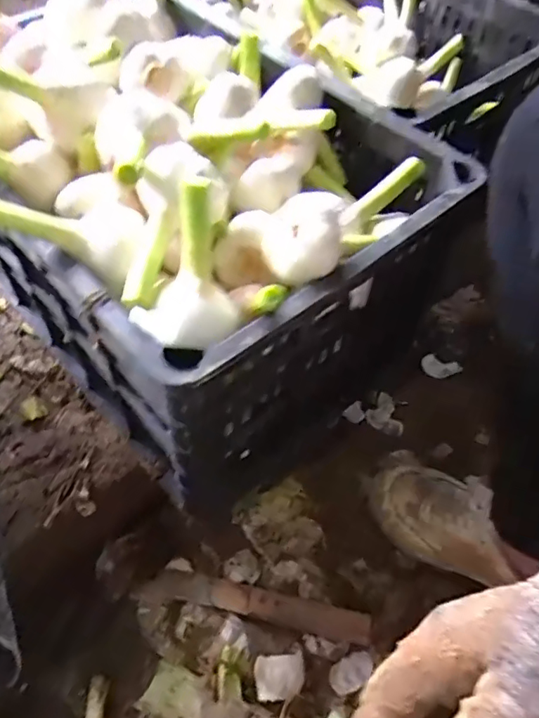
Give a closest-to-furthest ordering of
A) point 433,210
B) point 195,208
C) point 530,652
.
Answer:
point 530,652, point 195,208, point 433,210

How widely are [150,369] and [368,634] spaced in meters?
0.38

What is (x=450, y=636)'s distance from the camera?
0.777 feet

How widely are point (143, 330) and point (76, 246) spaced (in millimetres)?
72

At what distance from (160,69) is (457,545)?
1.563ft

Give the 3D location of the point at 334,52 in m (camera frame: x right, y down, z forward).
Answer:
(0.078, -0.368, 0.665)

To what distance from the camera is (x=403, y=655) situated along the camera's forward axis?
0.795 feet

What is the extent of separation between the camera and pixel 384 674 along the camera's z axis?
9.55 inches

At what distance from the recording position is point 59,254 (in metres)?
0.34

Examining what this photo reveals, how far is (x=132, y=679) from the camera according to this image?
19.68 inches

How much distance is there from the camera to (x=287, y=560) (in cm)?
57.0

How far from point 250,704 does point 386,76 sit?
26.30 inches

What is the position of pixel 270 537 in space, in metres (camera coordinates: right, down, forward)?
(0.001, 0.187, 0.578)

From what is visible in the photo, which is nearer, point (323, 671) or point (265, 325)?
point (265, 325)

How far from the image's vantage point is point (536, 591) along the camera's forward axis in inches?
9.27

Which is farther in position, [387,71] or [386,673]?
[387,71]

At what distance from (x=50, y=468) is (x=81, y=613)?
152 mm

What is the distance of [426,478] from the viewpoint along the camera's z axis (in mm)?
592

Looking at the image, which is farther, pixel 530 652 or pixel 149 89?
pixel 149 89

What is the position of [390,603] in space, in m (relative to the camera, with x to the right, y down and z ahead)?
(0.120, 0.243, 0.547)

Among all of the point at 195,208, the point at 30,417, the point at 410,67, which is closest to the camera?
the point at 195,208

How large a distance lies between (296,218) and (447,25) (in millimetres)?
572

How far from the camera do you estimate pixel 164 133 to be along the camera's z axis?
362 millimetres
